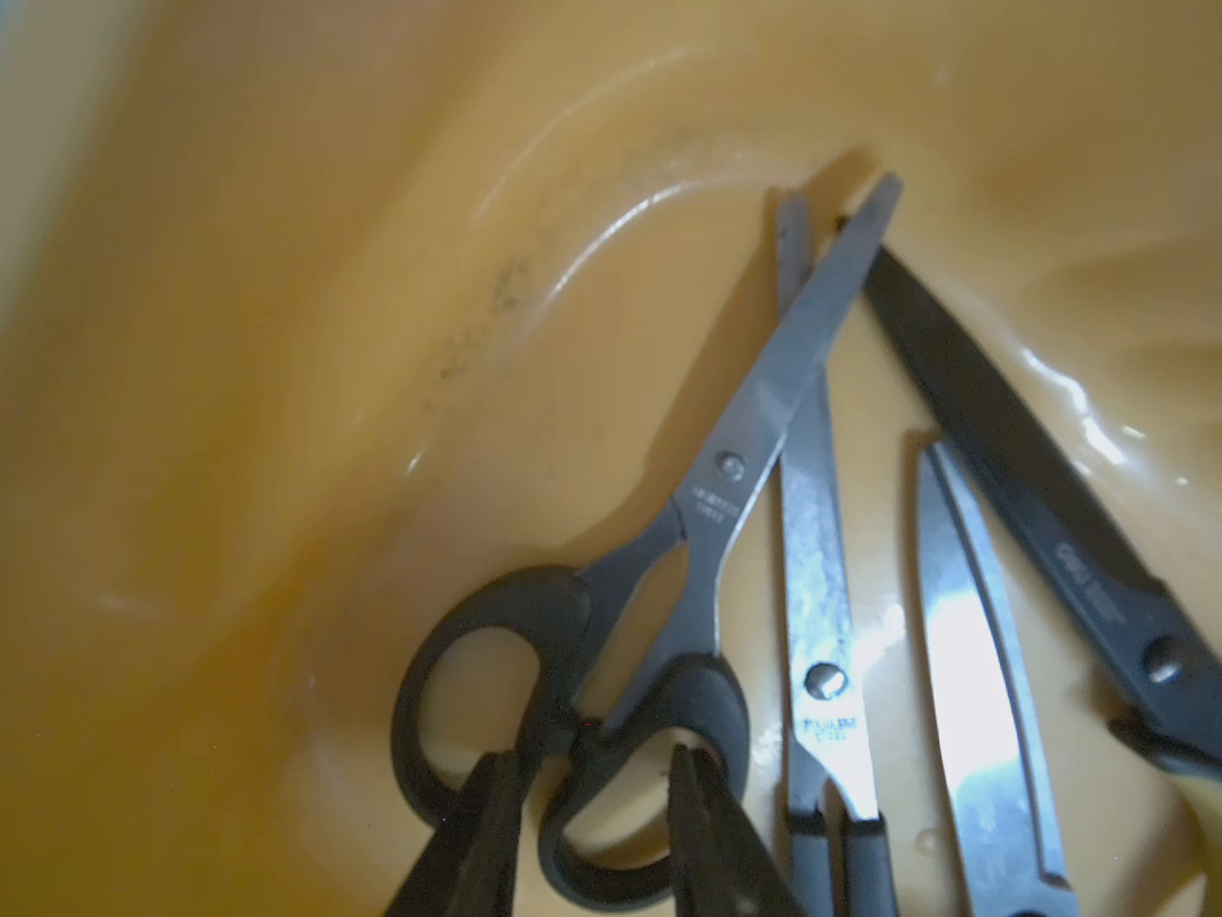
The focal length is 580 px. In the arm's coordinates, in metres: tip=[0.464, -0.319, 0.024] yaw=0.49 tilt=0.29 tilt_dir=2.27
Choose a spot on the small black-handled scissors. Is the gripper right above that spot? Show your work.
Small black-handled scissors: pixel (560, 607)
Where the gripper would land: (609, 730)
Error right in the image ≈ -0.008 m
Error up in the image ≈ 0.018 m
Image right, in the arm's axes = (cos(yaw), sin(yaw)) = (cos(0.49), sin(0.49)) = (0.882, 0.471)
Image up, in the arm's axes = (-sin(yaw), cos(yaw)) = (-0.471, 0.882)
Move = error right * image right + error up * image up = -0.008 * (0.882, 0.471) + 0.018 * (-0.471, 0.882) = (-0.016, 0.012) m
Goal = tip + move = (0.464, -0.319) + (-0.016, 0.012) = (0.448, -0.307) m
Distance to move = sqrt((-0.016)^2 + 0.012^2) = 0.02000 m
Lined up (within 0.02 m)? 0.02000 >= 0.02, so no
